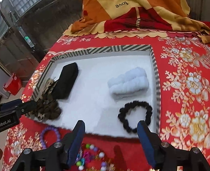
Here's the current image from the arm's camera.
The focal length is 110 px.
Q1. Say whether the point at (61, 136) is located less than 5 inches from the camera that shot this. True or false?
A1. False.

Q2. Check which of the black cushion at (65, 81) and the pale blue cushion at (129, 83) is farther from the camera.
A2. The black cushion.

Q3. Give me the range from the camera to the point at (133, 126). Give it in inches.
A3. Roughly 7.6 inches.

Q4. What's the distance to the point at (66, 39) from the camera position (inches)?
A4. Roughly 19.8 inches.

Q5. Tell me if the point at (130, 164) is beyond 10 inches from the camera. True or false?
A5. False.

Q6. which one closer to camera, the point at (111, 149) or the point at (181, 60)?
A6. The point at (111, 149).

